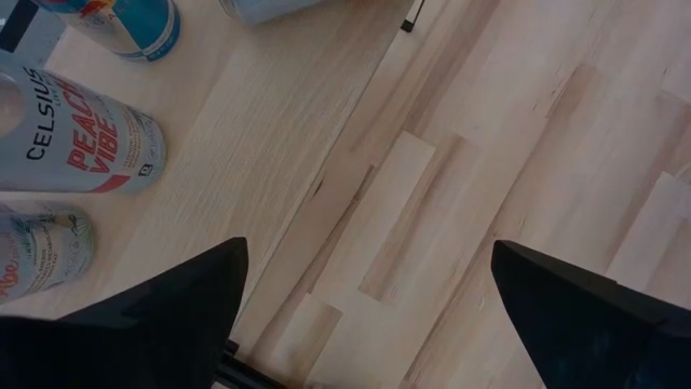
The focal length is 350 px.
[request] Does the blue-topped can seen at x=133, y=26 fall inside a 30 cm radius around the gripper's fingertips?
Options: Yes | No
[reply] Yes
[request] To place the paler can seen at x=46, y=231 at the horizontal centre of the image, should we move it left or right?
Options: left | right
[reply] right
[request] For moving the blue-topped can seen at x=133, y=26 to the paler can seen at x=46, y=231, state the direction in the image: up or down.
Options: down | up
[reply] down
